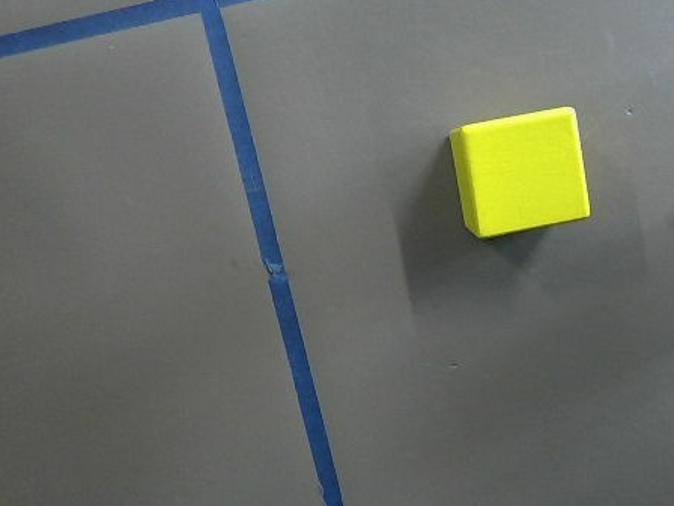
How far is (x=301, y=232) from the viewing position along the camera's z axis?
34.9 cm

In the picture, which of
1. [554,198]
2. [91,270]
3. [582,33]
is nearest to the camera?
[554,198]

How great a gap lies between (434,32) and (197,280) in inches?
6.60

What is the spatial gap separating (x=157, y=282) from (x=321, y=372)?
93 millimetres

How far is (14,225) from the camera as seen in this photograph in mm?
355

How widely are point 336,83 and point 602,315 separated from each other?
177 millimetres

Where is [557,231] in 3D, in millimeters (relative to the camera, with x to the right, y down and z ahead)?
(110, -11, 343)

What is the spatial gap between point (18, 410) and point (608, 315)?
0.989ft

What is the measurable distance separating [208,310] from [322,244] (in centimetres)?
6.6

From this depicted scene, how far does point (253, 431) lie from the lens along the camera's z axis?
36.3cm

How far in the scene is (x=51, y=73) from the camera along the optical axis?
0.344m

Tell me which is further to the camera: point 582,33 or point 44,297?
point 44,297

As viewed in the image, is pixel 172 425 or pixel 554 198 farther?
pixel 172 425

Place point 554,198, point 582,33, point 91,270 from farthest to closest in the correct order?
point 91,270
point 582,33
point 554,198

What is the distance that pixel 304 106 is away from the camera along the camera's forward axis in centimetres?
34.1

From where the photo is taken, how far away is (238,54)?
339mm

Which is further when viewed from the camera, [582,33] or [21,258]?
[21,258]

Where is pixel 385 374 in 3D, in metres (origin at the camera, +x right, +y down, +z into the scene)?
(0.025, 0.062, 0.356)

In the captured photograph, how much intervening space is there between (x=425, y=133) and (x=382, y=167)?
0.027 metres

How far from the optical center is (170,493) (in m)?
0.369

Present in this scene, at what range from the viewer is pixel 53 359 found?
14.27 inches

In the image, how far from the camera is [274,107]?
341 mm

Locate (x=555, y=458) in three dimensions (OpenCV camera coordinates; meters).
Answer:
(0.114, 0.107, 0.358)
